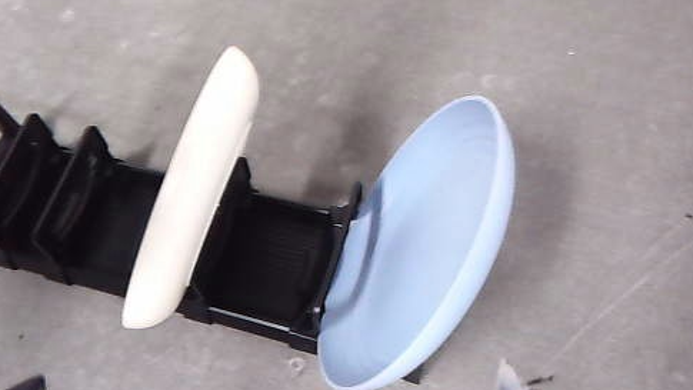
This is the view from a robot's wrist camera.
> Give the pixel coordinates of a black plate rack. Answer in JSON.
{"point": [56, 203]}
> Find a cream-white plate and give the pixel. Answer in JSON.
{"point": [195, 187]}
